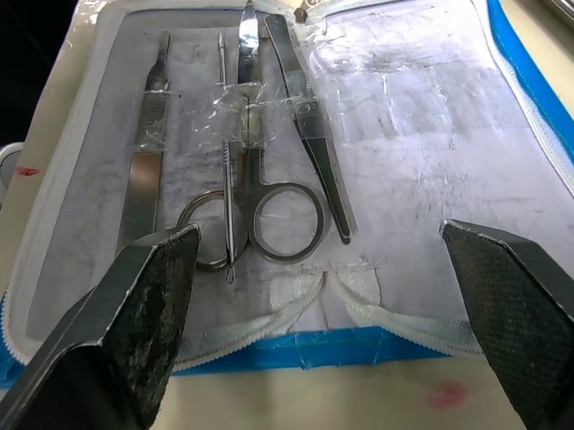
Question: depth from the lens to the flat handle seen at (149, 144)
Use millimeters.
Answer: 119 millimeters

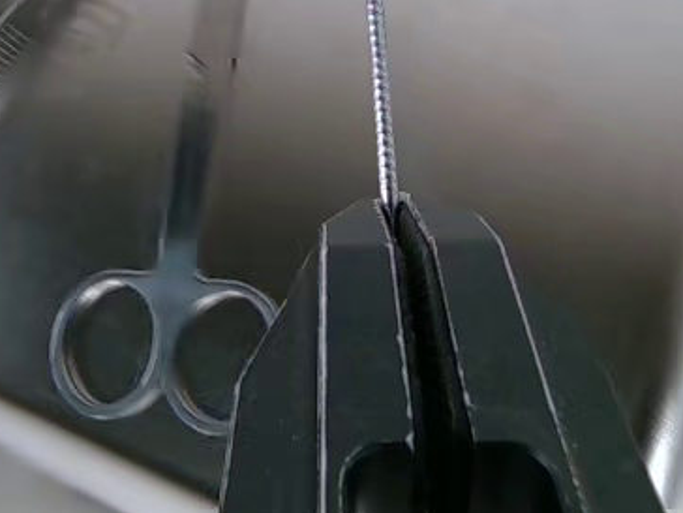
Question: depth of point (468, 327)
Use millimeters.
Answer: 67 millimeters

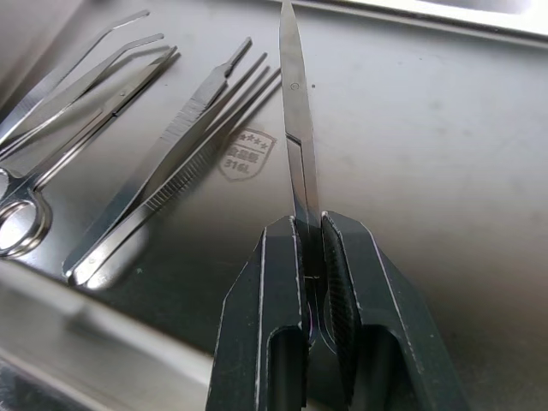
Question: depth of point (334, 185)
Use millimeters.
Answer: 131 millimeters

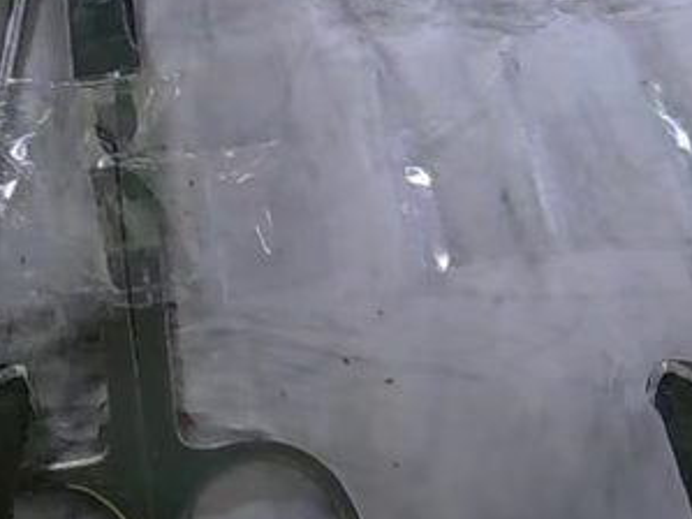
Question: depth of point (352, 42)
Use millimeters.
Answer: 128 millimeters

